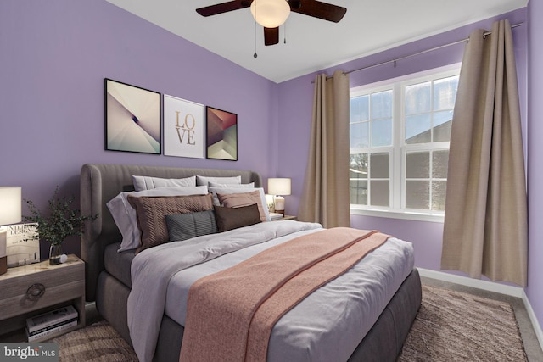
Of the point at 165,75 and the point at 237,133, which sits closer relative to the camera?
the point at 165,75

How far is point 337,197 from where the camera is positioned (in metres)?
3.52

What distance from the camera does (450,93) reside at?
296cm

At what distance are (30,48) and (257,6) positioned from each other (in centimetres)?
176

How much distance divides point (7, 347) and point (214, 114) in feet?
8.78

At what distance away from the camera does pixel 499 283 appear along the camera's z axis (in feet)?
8.37

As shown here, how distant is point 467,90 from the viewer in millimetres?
2613

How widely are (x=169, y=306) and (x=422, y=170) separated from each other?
3.05 meters

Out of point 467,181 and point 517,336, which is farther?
point 467,181

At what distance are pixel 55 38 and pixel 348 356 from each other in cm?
293

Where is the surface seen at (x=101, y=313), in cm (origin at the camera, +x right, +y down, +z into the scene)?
(-129, 100, 198)

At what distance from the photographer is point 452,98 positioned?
295cm

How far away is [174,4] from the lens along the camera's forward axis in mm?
2410

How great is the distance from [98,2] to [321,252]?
2813 millimetres

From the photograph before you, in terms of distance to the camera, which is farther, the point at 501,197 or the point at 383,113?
the point at 383,113

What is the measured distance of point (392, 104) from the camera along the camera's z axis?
333cm

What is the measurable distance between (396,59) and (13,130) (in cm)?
372

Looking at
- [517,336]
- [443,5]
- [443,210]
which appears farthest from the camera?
[443,210]

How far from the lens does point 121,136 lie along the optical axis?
248cm

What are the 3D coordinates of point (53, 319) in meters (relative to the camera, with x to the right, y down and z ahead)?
(-1.52, 0.96, 1.82)

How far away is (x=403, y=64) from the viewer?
123 inches

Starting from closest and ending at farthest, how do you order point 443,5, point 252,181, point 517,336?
point 517,336, point 443,5, point 252,181

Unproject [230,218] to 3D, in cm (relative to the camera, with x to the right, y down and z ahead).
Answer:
(-36, 33, 231)
